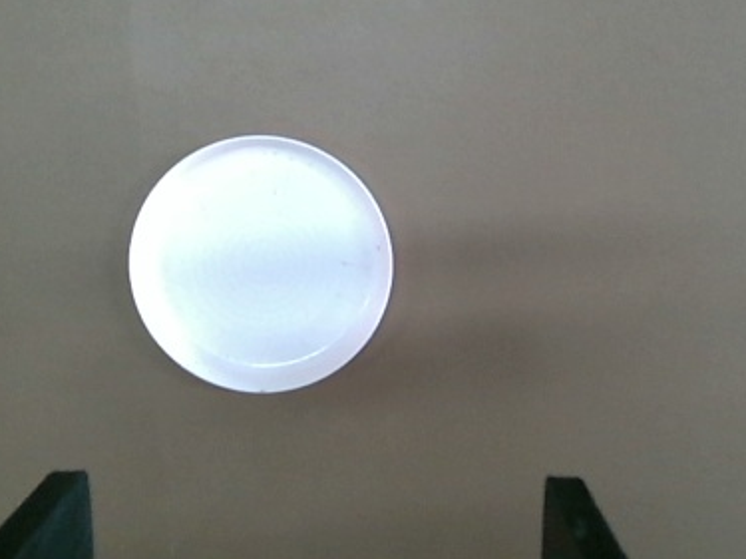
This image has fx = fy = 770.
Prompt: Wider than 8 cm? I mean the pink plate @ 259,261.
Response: Yep

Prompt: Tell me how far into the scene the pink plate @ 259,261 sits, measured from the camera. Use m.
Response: 0.558 m

